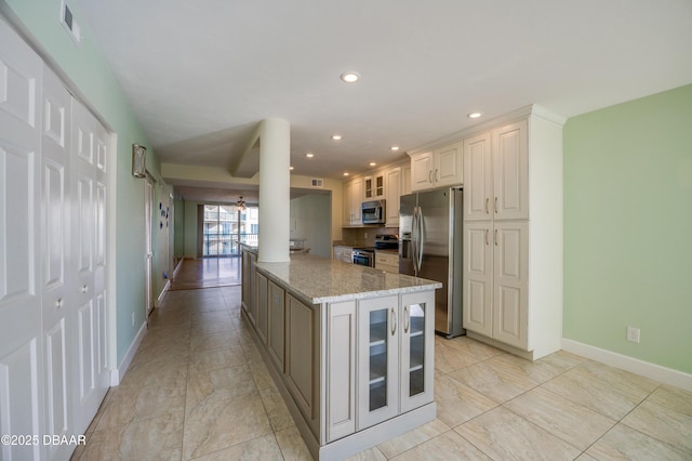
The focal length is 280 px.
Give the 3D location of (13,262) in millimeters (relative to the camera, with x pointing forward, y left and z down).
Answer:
(1068, 1262, 121)

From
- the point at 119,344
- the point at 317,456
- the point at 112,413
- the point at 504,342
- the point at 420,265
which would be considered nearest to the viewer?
the point at 317,456

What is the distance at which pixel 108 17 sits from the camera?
1.56m

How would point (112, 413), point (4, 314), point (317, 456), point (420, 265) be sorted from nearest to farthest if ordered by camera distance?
1. point (4, 314)
2. point (317, 456)
3. point (112, 413)
4. point (420, 265)

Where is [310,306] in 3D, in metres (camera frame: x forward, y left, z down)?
(1.63, 0.20, 0.44)

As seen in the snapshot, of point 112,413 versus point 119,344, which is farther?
point 119,344

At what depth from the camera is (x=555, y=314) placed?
294 cm

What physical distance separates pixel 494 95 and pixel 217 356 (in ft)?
11.7

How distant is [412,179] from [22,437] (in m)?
4.04

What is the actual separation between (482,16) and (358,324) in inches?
72.1

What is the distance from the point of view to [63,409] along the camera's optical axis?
1438 mm

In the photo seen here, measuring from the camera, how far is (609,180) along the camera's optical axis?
267 centimetres

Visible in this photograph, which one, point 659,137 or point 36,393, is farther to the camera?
point 659,137

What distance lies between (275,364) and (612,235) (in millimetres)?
3298

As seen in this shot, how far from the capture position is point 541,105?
2.64m

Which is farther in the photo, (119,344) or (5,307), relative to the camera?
(119,344)

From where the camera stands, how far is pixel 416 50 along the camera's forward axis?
1.83 meters

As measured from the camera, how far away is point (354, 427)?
159cm

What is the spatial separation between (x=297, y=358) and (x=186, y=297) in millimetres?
4371

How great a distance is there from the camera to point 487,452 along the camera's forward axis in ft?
5.21

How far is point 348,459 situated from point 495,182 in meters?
2.80

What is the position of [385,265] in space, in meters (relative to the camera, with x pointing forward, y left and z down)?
(4.69, -0.66, 0.58)

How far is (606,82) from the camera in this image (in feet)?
7.26
